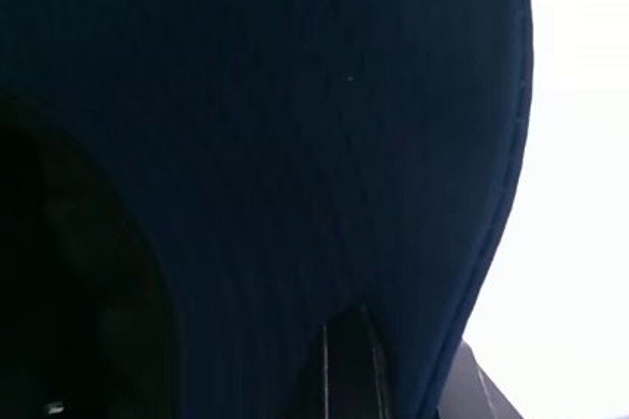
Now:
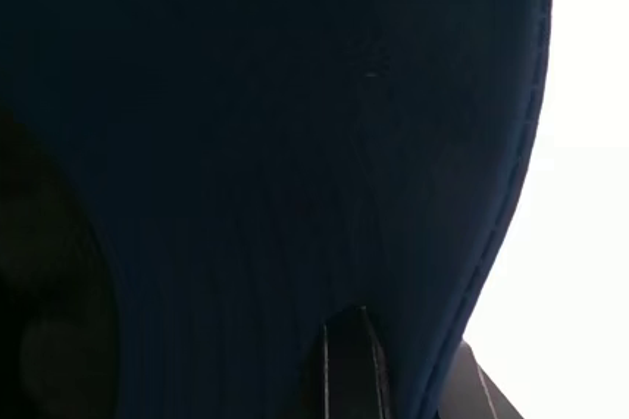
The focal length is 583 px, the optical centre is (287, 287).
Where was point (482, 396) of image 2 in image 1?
on the gripper
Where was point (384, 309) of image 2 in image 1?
on the gripper
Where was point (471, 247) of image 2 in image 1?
on the gripper
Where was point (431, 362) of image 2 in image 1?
on the gripper
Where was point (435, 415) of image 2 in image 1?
on the gripper
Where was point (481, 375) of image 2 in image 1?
on the gripper
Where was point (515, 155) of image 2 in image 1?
on the gripper
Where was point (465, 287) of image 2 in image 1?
on the gripper
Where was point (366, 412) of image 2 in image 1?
on the gripper
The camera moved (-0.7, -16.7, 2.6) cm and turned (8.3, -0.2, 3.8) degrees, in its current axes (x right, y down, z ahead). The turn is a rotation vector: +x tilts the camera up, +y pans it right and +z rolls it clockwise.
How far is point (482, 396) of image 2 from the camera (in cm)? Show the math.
Same point in image 1: it moves with the camera, so can't triangulate
Estimated depth: about 6.8 cm
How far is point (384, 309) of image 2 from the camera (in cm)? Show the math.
Same point in image 1: it moves with the camera, so can't triangulate
Estimated depth: about 8.4 cm
